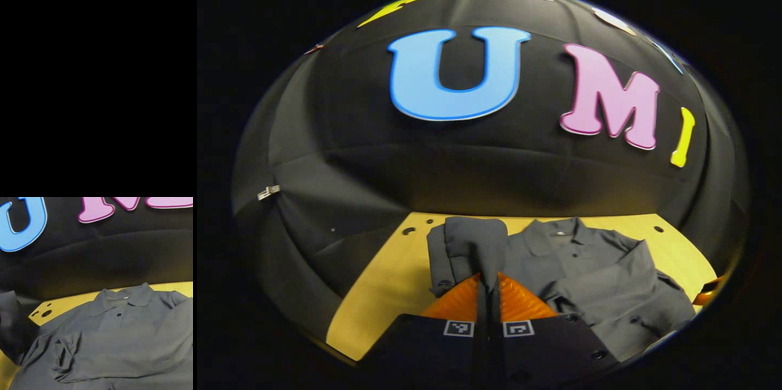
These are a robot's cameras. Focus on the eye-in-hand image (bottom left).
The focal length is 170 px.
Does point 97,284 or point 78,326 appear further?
point 97,284

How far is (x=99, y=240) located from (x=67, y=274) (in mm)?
221

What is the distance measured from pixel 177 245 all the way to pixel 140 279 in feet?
0.69

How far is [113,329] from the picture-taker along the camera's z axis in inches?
16.70

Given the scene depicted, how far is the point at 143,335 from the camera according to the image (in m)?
0.35

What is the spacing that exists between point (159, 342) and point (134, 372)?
3.33 inches

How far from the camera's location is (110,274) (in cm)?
64.8

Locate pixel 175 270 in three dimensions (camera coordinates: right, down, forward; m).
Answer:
(0.280, -0.108, 0.552)

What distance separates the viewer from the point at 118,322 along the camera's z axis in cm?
45.6

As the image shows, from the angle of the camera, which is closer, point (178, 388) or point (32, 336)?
point (178, 388)

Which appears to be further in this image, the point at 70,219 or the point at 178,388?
the point at 70,219

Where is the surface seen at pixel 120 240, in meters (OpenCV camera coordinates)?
(0.067, -0.205, 0.538)

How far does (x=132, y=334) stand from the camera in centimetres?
37.2

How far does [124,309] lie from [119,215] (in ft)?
1.14

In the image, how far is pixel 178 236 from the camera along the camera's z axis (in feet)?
1.53

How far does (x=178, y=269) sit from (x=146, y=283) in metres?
0.13

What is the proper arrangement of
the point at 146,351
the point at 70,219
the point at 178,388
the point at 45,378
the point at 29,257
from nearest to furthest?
the point at 178,388 → the point at 146,351 → the point at 45,378 → the point at 70,219 → the point at 29,257

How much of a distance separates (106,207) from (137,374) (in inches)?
20.71

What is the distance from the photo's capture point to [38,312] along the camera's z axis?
77.8 cm

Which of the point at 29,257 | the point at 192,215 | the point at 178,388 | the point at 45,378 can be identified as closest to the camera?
the point at 178,388

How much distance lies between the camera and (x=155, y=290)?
1.892 ft

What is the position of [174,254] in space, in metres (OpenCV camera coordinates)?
(0.254, -0.164, 0.514)

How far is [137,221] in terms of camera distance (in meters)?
0.47
